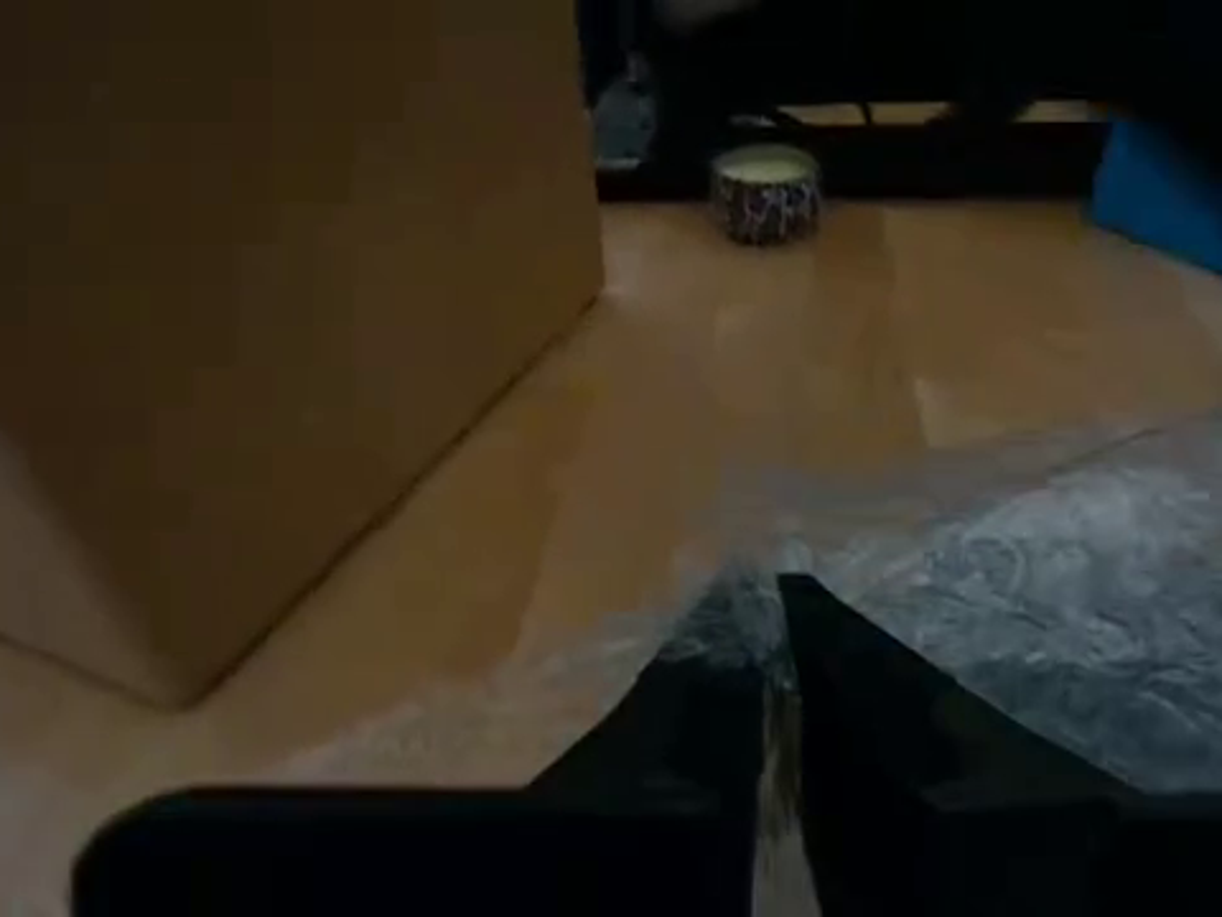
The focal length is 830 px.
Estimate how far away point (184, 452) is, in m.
0.22
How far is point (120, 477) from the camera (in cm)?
20.2
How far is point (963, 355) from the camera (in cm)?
35.7
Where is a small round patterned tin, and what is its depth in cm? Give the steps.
Position in the image: (762, 189)
Opposite edges: (711, 194), (821, 194)
Apparent size = 821 − 711 = 110 px
Real size ≈ 5.9 cm
Distance from the camera = focal length × real size / apparent size = 830 × 5.9 / 110 = 44.5 cm
